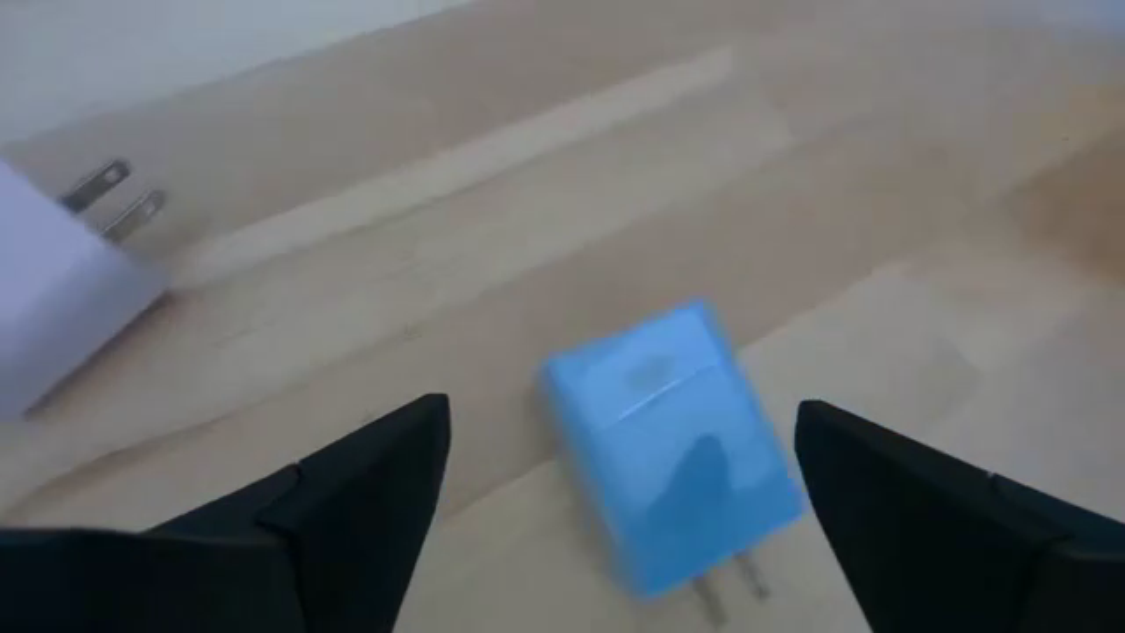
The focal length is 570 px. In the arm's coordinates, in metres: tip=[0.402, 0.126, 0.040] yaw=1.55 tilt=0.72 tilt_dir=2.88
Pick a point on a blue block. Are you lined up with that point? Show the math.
Blue block: pixel (665, 428)
Where the gripper would land if lowered vertically: (593, 437)
Error right in the image: about 0.017 m
Error up in the image: about 0.002 m
Image right, in the arm's axes = (cos(yaw), sin(yaw)) = (cos(1.55), sin(1.55)) = (0.021, 1.000)
Image up, in the arm's axes = (-sin(yaw), cos(yaw)) = (-1.000, 0.021)
Move = error right * image right + error up * image up = 0.017 * (0.021, 1.000) + 0.002 * (-1.000, 0.021) = (-0.002, 0.017) m
Target = tip + move = (0.402, 0.126) + (-0.002, 0.017) = (0.400, 0.143) m
Distance to move = sqrt((-0.002)^2 + 0.017^2) = 0.017 m
Lined up (within 0.02 m)? 0.017 < 0.02, so yes
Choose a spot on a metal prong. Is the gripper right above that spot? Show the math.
Metal prong: pixel (99, 181)
Where the gripper would land if lowered vertically: (593, 437)
Error right in the image: about -0.127 m
Error up in the image: about 0.065 m
Image right, in the arm's axes = (cos(yaw), sin(yaw)) = (cos(1.55), sin(1.55)) = (0.021, 1.000)
Image up, in the arm's axes = (-sin(yaw), cos(yaw)) = (-1.000, 0.021)
Move = error right * image right + error up * image up = -0.127 * (0.021, 1.000) + 0.065 * (-1.000, 0.021) = (-0.068, -0.126) m
Target = tip + move = (0.402, 0.126) + (-0.068, -0.126) = (0.334, 0.000) m
Distance to move = sqrt((-0.068)^2 + (-0.126)^2) = 0.143 m
Lined up (within 0.02 m)? 0.143 >= 0.02, so no
